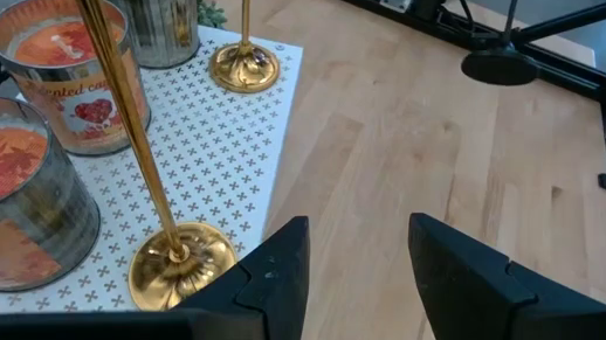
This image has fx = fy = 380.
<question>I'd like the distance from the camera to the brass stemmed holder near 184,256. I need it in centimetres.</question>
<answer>Somewhere near 22.9 cm.</answer>
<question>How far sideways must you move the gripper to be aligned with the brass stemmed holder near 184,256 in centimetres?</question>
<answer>Roughly 9.4 cm to the left for the brass stemmed holder near 184,256.</answer>
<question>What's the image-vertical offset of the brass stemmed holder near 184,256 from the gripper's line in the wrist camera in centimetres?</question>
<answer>The brass stemmed holder near 184,256 is 7.7 cm down.</answer>
